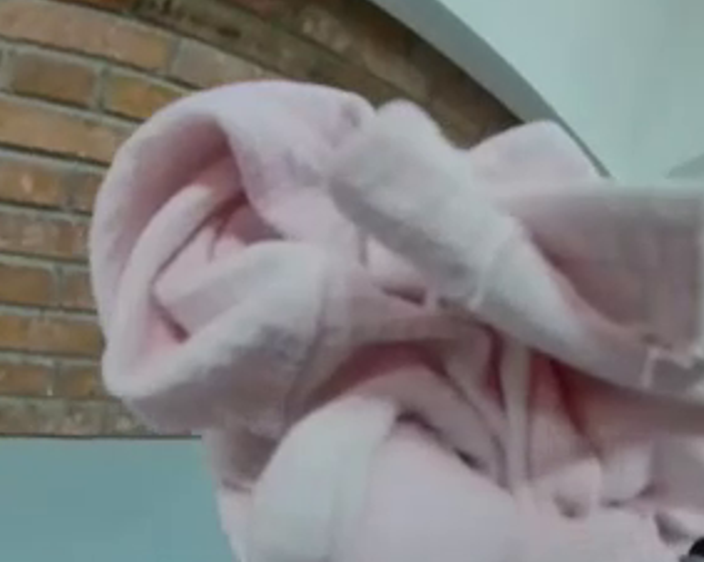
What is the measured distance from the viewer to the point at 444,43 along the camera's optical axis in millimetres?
524

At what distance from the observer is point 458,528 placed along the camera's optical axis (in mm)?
65

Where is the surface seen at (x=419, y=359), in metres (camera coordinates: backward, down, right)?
(-0.086, 0.018, 0.015)

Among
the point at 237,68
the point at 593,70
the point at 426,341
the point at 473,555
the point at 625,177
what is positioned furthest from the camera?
the point at 625,177

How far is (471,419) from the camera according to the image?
0.261 feet

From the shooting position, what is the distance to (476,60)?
1.741 feet

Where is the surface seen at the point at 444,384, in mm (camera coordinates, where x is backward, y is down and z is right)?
(-83, 24, 21)

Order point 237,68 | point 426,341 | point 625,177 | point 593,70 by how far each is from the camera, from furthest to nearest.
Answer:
point 625,177 → point 593,70 → point 237,68 → point 426,341

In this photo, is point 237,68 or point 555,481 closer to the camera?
point 555,481

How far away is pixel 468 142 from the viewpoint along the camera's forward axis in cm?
66.8

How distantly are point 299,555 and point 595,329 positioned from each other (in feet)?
0.25

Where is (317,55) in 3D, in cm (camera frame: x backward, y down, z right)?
(-53.0, -31.3, -6.1)

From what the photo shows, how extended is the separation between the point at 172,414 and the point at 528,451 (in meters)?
0.09

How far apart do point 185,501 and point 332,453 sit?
476 mm

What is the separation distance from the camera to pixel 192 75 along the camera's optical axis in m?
0.47

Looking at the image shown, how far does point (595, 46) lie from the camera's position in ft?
1.83

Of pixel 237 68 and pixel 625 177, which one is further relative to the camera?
pixel 625 177

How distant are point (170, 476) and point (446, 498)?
52.5 cm

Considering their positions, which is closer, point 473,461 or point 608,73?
point 473,461

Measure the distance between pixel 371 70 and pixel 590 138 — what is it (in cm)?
40.6

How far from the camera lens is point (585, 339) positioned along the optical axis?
0.06 metres

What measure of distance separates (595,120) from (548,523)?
2.512ft

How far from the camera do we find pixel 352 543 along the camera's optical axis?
0.06 metres
